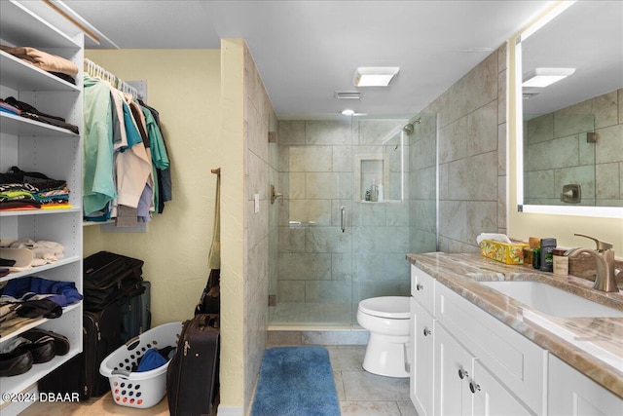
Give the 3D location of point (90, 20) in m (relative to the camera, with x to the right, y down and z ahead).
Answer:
(-1.53, -1.29, 2.32)

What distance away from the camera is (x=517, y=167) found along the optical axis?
1805mm

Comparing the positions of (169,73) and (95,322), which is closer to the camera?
(95,322)

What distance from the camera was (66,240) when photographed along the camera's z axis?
187 cm

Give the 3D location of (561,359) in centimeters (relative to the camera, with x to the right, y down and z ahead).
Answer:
(60, 36, 81)

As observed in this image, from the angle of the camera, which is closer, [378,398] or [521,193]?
[521,193]

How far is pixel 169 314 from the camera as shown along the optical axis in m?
2.74

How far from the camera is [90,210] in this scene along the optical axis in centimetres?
198

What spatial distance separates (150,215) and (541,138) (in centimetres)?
240

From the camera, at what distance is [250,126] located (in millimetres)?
2139

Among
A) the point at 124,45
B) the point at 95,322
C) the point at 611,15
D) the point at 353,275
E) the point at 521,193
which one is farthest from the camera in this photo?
the point at 353,275

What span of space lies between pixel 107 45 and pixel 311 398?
3.03 m

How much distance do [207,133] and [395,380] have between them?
2.35m

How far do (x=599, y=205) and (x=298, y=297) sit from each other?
106 inches

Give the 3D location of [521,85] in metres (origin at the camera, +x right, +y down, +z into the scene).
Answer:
(1.10, -0.64, 1.76)

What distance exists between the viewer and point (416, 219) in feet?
10.3

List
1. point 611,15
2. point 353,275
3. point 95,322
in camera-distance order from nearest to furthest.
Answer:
point 611,15
point 95,322
point 353,275

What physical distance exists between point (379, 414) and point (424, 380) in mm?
485

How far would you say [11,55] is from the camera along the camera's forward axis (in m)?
1.48

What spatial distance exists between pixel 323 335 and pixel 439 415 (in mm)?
1576

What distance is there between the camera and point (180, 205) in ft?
8.95

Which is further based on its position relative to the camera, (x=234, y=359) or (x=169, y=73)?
(x=169, y=73)

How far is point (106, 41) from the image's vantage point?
2568 millimetres
